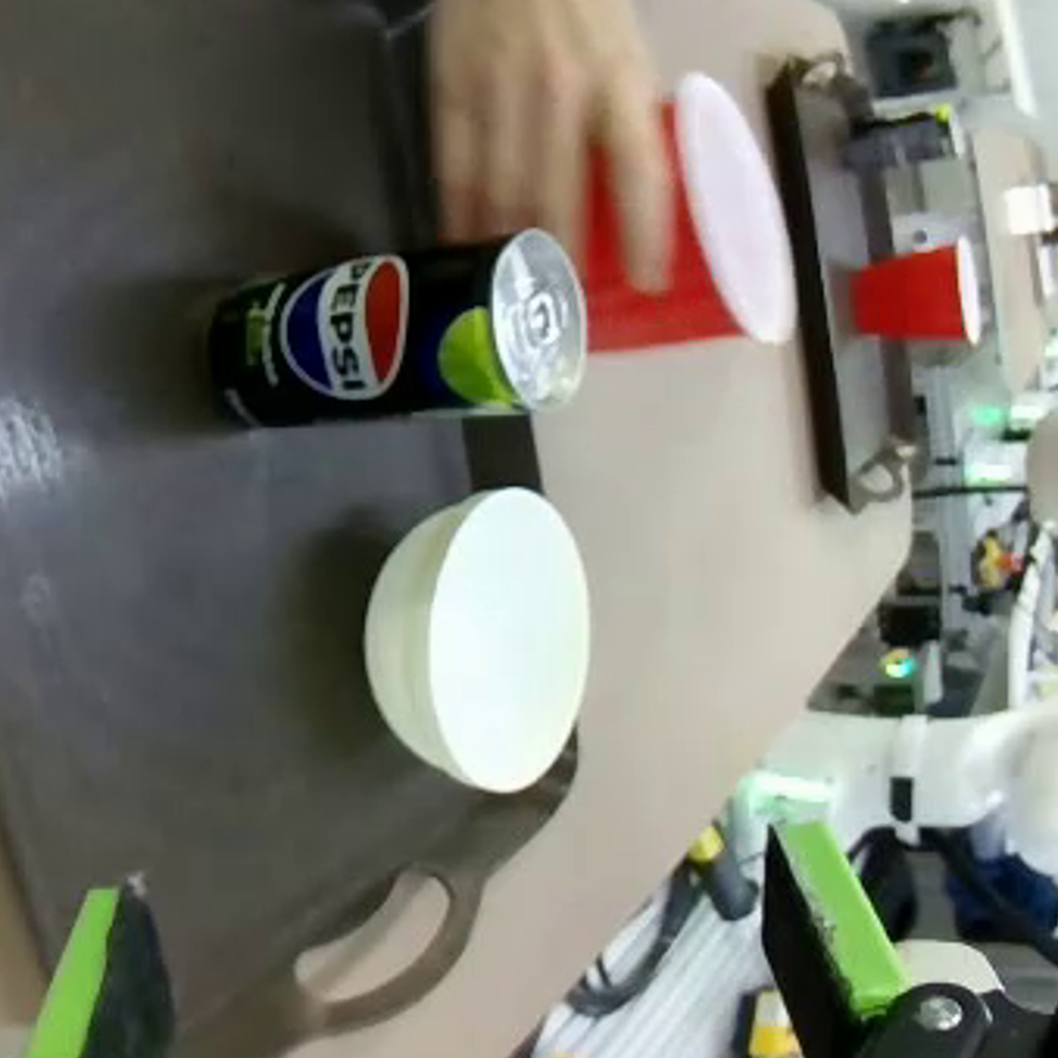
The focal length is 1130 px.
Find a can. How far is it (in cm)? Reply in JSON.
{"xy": [450, 332], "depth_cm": 30.1}
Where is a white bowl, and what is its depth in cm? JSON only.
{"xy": [479, 628], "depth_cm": 39.8}
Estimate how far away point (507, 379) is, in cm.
30.0
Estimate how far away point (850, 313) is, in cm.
96.9
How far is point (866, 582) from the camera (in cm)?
103.9
